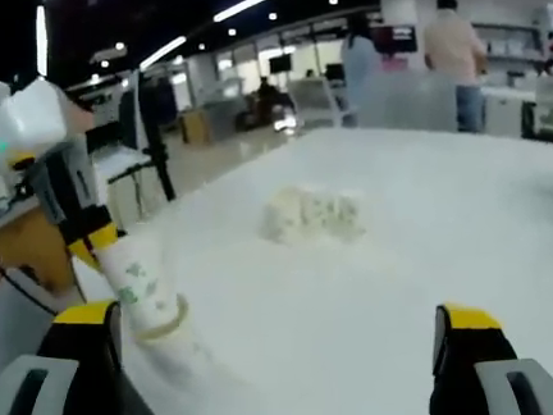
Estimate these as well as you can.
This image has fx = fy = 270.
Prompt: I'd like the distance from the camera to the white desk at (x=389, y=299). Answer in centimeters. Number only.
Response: 31.9

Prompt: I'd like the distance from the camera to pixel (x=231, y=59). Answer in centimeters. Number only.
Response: 531.5

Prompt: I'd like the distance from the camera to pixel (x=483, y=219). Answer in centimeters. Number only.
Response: 40.2

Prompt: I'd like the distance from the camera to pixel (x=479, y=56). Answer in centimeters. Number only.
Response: 158.2

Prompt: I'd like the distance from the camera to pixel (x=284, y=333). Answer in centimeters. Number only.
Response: 30.8

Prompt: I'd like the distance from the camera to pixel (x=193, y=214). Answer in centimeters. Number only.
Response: 66.6

